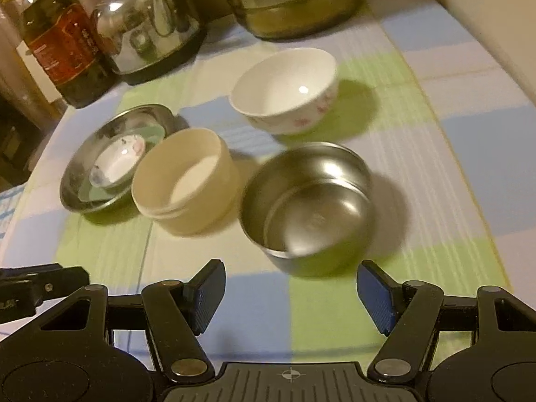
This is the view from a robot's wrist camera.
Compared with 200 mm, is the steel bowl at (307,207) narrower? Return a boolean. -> true
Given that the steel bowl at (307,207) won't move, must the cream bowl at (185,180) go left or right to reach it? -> right
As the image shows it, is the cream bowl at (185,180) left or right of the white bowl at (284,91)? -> left
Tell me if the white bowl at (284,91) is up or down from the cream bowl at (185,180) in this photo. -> up
